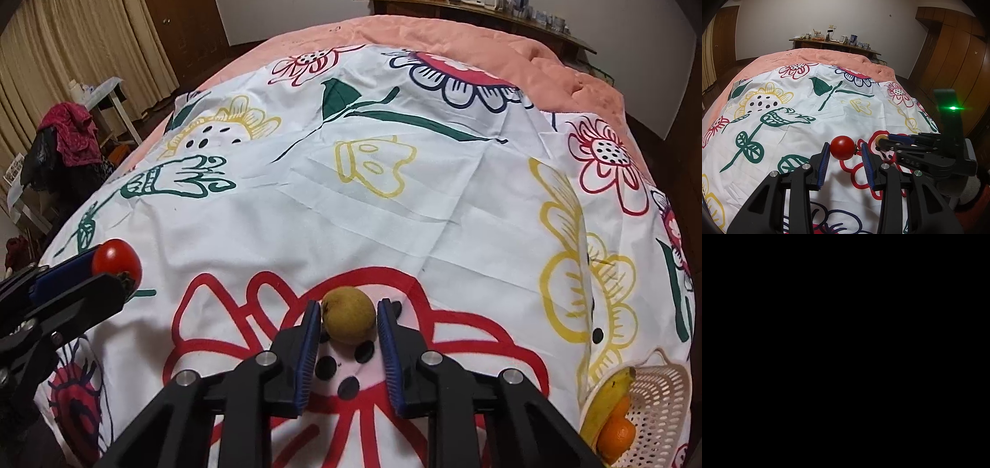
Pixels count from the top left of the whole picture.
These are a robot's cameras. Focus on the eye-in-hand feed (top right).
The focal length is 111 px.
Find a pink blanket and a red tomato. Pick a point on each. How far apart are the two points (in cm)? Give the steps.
Pink blanket: at (813, 55), depth ≈ 84.9 cm
Red tomato: at (842, 148), depth ≈ 11.6 cm
Gap in the image plane ≈ 64.9 cm
Depth gap = 84.9 − 11.6 = 73.3 cm
Distance = √(gap in the image plane² + depth gap²) = √(64.9² + 73.3²) = 97.9 cm
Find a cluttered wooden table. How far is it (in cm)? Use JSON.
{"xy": [835, 44], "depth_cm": 184.5}
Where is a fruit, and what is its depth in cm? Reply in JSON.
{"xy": [877, 140], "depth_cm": 21.9}
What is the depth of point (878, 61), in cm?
248.0
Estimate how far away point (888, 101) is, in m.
0.35
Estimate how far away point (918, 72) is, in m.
2.55
